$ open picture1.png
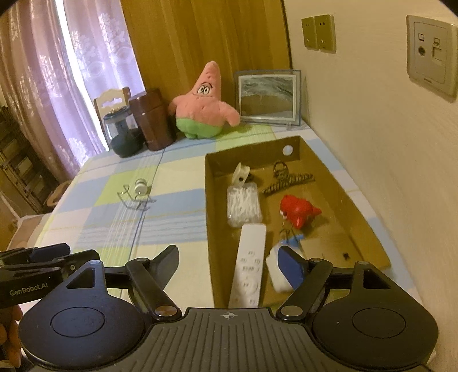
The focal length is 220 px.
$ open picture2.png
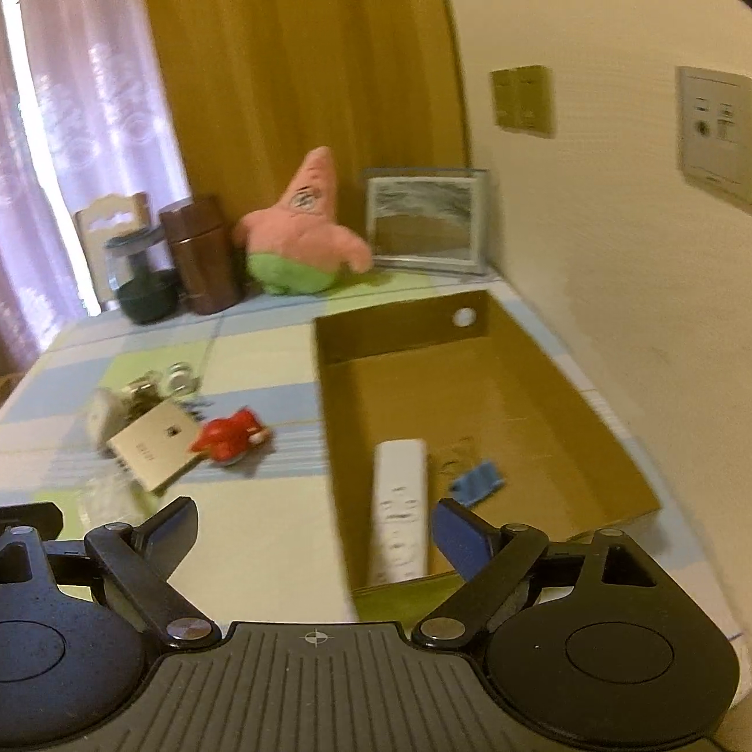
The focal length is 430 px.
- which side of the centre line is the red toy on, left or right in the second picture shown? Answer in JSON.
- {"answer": "left"}
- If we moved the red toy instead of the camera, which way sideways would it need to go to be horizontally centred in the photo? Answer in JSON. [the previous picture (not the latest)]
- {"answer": "left"}
